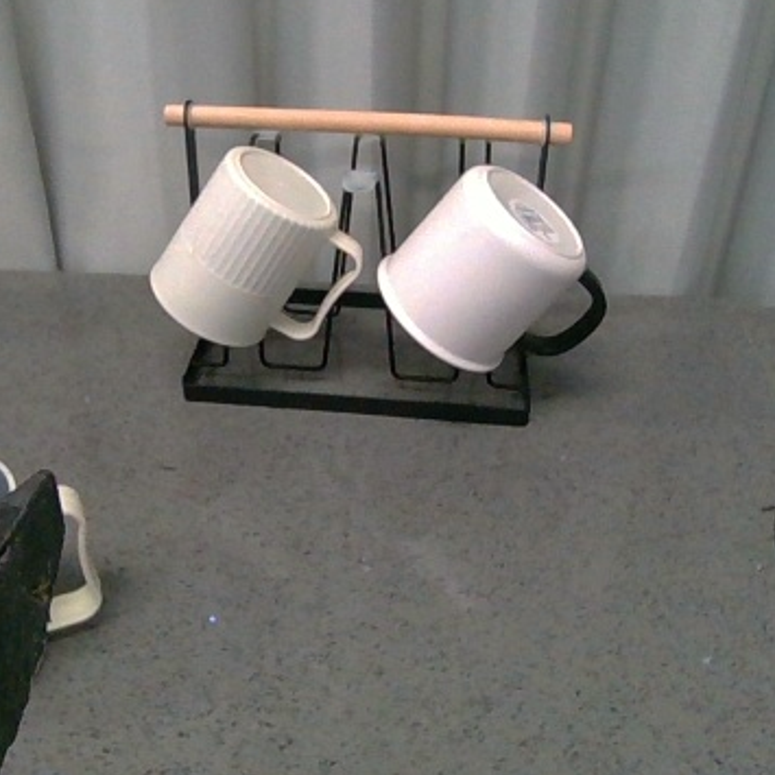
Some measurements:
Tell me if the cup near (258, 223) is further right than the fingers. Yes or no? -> no
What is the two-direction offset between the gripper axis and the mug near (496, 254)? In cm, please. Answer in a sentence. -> The sideways and vertical offset from the gripper's axis to the mug near (496, 254) is 7.9 centimeters to the right and 14.2 centimeters down.
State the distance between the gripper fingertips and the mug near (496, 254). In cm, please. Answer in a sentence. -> The distance from the fingertips to the mug near (496, 254) is 37.5 centimeters.
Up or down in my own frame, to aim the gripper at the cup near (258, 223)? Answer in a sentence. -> In gripper coordinates, pointing straight at the cup near (258, 223) requires the gripper to move down.
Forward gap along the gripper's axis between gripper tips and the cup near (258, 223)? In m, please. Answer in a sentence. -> For the fingertips to be even with the cup near (258, 223), the arm must advance 0.363 meters.
